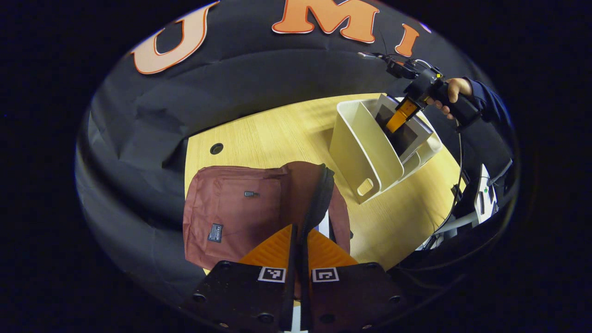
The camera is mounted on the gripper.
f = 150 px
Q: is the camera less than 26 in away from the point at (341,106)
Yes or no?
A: yes
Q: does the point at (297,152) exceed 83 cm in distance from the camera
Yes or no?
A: no
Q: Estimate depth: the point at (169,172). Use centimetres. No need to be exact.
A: Looks like 44 cm.
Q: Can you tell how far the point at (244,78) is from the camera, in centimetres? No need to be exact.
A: Estimated at 37 cm.
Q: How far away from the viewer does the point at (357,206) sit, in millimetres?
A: The point at (357,206) sits about 392 mm away.
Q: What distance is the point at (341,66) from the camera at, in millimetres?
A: About 418 mm.
